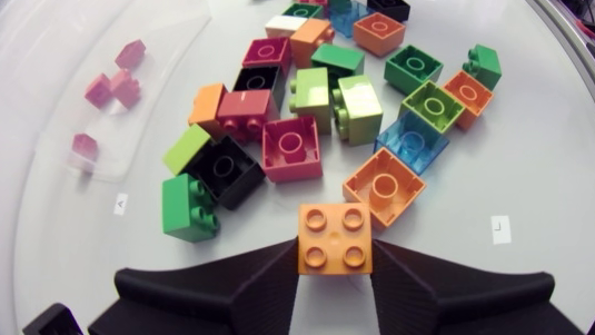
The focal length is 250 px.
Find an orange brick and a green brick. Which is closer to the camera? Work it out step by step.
Orange brick: pixel (334, 224), depth ≈ 10.6 cm
Green brick: pixel (413, 68), depth ≈ 15.9 cm
Comparison: 10.6 < 15.9
Answer: orange brick
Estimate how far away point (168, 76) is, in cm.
19.8
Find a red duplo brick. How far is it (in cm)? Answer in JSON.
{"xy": [247, 107], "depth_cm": 13.9}
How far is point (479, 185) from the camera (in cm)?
14.7
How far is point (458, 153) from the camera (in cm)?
15.6
